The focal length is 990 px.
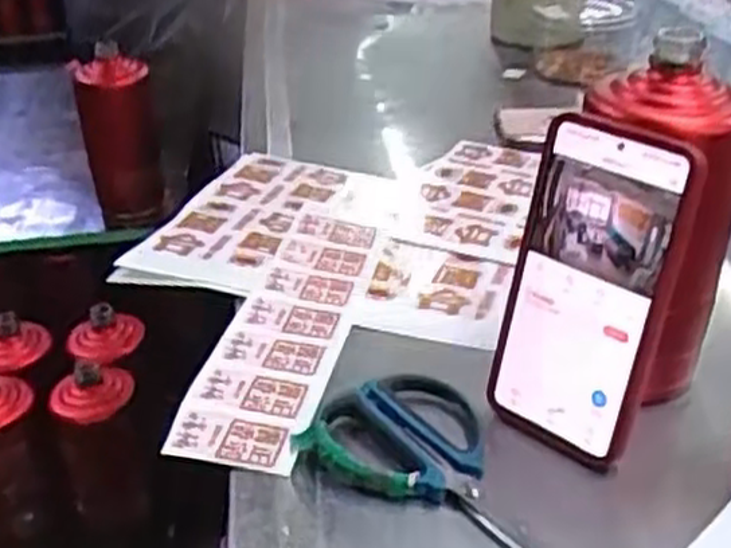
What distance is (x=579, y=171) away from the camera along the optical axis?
501mm

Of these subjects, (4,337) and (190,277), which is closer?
(190,277)

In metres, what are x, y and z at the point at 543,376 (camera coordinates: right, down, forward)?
(0.094, 0.054, 0.523)

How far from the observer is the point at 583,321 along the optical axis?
506 mm

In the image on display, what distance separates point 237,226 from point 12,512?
0.467 m

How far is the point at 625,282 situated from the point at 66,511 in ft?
2.300

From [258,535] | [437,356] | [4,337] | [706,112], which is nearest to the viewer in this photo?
[258,535]

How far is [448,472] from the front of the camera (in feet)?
1.641

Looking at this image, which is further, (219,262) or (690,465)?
(219,262)

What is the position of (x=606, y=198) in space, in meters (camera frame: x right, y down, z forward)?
(0.120, -0.038, 0.495)

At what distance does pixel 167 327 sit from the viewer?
1.053 meters

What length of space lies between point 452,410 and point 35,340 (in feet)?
1.962

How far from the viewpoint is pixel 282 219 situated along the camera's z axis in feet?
2.450

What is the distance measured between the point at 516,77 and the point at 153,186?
0.432 meters

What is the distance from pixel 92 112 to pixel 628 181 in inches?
28.40

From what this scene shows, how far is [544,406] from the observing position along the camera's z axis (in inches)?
20.64

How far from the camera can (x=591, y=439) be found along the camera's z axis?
0.511 m

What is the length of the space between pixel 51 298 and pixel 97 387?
0.239 metres

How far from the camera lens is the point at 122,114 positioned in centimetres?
102.6

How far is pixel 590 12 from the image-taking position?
1118mm

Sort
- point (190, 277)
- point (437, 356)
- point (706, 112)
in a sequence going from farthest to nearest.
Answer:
1. point (190, 277)
2. point (437, 356)
3. point (706, 112)

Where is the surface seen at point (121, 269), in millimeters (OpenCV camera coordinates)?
(-167, -3, 679)

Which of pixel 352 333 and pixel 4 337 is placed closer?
pixel 352 333
